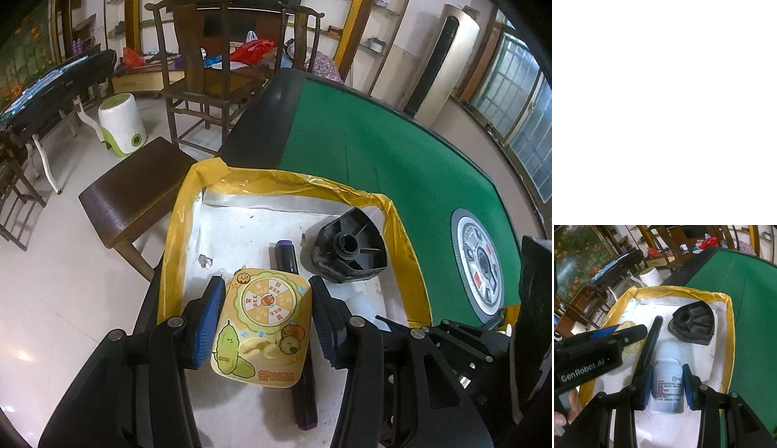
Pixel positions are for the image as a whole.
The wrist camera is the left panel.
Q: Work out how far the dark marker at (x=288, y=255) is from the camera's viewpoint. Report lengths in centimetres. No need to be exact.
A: 14cm
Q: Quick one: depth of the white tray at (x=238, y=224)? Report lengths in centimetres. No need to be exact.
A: 15cm
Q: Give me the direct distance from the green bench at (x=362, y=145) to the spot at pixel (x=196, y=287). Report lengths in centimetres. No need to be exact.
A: 29cm
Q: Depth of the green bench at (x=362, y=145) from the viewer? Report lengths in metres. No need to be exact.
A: 0.28m
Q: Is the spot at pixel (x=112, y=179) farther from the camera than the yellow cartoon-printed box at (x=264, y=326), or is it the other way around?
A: the spot at pixel (x=112, y=179)
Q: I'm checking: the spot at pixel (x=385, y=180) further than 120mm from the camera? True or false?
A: true
